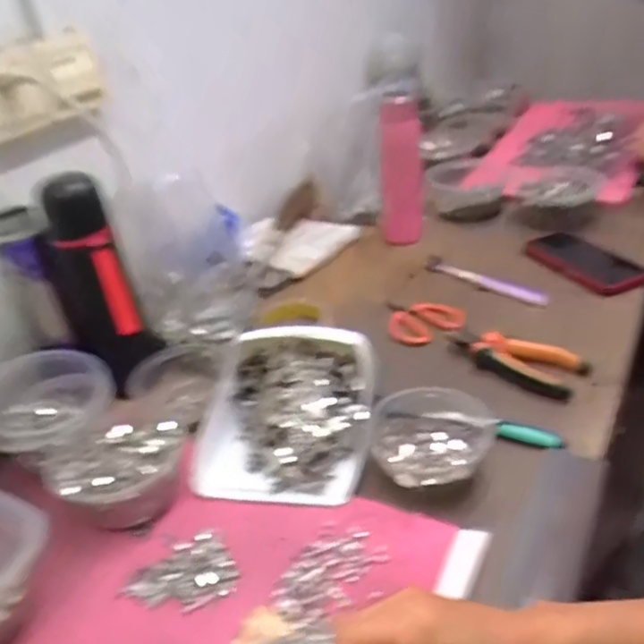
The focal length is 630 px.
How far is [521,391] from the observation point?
0.648 m

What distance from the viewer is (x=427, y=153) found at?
4.164 ft

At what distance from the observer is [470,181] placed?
1179mm

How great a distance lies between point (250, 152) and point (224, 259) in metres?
0.436

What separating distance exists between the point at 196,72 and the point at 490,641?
0.962m

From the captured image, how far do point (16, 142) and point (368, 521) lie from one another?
0.535m

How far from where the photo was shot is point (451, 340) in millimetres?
723

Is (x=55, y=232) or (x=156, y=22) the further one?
(x=156, y=22)

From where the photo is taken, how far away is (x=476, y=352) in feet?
2.281

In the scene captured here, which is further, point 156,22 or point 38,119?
point 156,22

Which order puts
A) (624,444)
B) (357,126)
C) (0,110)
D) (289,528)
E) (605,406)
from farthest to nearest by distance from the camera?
(624,444)
(357,126)
(0,110)
(605,406)
(289,528)

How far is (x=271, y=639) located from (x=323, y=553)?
76 mm

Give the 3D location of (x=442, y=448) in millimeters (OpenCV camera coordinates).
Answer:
(109, 115, 577)

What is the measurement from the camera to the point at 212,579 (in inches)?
19.23

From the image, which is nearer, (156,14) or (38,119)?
(38,119)

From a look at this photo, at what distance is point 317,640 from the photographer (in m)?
0.440

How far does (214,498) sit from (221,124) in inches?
28.51

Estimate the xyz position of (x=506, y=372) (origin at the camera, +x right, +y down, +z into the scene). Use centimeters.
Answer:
(19.4, 5.3, 66.6)

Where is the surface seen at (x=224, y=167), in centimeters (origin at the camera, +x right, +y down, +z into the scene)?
(-18.2, -28.6, 117.7)

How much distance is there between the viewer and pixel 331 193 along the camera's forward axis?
1.109 m

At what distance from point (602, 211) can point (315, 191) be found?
47.8 centimetres

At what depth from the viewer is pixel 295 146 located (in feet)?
3.490

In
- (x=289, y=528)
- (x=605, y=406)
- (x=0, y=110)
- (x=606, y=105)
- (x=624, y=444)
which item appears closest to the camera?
(x=289, y=528)
